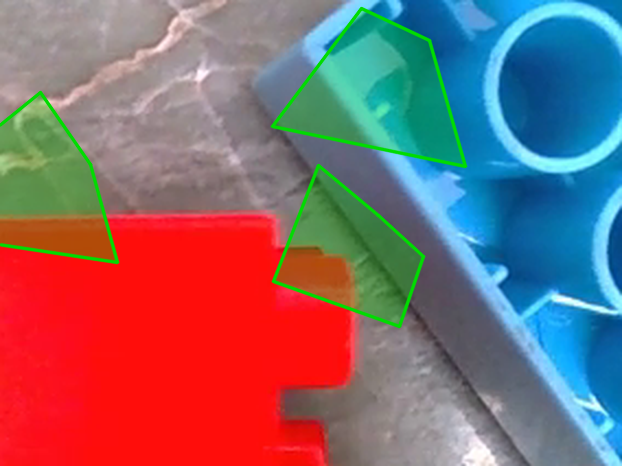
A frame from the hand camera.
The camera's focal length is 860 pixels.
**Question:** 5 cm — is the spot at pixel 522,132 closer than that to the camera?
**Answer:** no

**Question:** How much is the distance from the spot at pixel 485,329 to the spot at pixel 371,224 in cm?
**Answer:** about 1.5 cm

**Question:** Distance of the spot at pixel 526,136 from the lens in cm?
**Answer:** about 8.4 cm

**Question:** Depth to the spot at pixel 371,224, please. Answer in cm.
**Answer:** about 8.3 cm

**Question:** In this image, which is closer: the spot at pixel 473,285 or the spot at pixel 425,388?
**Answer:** the spot at pixel 473,285

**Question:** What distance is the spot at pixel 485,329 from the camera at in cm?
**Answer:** about 7.6 cm

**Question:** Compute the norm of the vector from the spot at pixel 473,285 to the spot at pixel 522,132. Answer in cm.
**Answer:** about 2.0 cm

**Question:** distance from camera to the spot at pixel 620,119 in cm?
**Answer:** about 7.5 cm

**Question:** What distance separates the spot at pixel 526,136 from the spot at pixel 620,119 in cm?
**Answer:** about 1.1 cm

